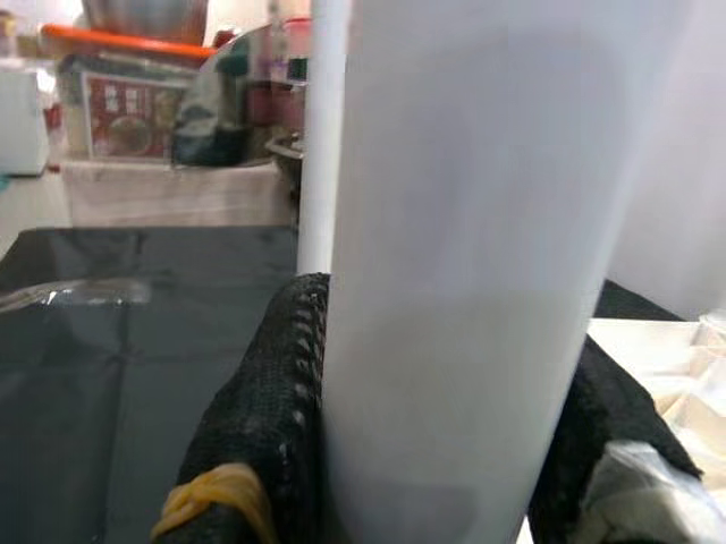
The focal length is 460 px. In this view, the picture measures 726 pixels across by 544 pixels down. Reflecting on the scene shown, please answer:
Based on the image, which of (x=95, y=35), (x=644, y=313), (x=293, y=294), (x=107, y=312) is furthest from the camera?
(x=95, y=35)

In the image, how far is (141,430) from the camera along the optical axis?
0.301 m

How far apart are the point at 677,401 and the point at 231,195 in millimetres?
996

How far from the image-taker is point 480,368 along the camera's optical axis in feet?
0.175

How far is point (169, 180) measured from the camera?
1.053 meters

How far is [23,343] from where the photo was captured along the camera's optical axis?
0.369 meters

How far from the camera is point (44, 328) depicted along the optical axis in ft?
1.286

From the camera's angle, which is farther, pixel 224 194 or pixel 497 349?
pixel 224 194

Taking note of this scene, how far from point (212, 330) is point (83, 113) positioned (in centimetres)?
80.8

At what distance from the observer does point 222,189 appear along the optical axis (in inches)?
43.99

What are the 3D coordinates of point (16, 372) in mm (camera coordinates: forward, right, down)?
(338, -256, 80)

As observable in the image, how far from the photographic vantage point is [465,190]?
0.057 metres

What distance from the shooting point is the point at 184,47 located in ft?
3.306

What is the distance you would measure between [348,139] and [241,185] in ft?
3.706

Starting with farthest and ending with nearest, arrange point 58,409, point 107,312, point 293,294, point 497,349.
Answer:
point 107,312 → point 58,409 → point 293,294 → point 497,349

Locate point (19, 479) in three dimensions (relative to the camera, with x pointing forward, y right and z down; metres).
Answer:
(0.258, -0.193, 0.121)

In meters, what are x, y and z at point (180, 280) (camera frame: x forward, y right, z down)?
(0.505, -0.200, 0.017)

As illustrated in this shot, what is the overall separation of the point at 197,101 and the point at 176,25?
0.172m

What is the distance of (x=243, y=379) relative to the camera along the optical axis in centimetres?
6.1

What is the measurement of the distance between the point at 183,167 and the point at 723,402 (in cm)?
104.6

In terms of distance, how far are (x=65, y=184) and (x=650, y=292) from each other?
1.100 meters

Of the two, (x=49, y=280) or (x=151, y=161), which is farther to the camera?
(x=151, y=161)
